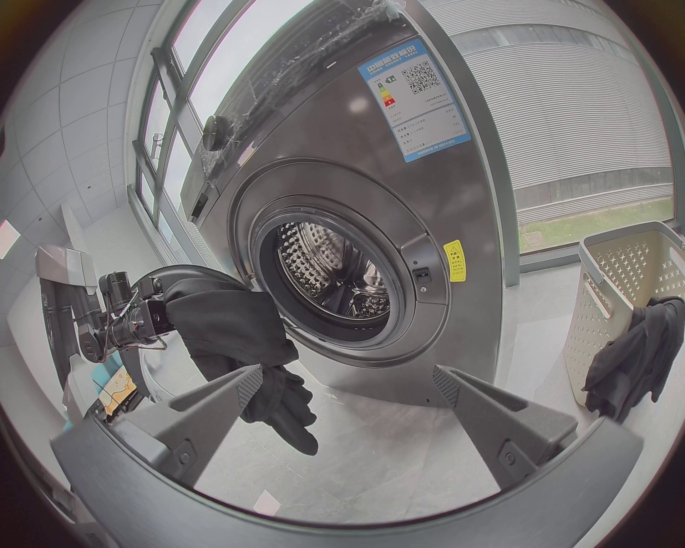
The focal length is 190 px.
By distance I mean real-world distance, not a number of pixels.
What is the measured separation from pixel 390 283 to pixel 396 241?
0.065m

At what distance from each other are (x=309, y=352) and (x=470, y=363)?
1.389 feet

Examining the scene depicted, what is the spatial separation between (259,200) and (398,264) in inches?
9.45

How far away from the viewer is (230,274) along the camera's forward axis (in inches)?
18.31

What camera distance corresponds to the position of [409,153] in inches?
6.09

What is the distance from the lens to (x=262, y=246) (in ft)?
1.122

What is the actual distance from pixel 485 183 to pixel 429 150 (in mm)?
63

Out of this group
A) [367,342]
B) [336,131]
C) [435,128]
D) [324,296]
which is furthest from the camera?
[324,296]

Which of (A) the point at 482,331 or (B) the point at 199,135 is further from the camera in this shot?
(B) the point at 199,135

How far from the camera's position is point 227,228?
0.351 meters

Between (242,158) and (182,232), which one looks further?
(182,232)

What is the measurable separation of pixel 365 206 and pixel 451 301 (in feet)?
0.553

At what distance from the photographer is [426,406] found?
1.428 ft

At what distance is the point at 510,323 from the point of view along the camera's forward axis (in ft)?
1.678

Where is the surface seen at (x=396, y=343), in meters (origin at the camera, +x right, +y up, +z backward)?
(0.101, -0.130, -0.329)

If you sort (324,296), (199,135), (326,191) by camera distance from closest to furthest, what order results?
1. (326,191)
2. (324,296)
3. (199,135)

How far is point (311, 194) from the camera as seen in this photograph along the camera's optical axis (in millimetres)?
237

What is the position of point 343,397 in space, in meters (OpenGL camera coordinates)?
(0.002, -0.459, -0.608)

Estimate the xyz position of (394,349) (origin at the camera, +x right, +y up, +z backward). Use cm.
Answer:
(10.1, -15.0, -34.3)

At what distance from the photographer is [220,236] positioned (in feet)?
1.241

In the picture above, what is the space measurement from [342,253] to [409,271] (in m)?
0.421

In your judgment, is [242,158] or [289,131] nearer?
[289,131]

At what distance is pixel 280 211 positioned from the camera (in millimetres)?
270
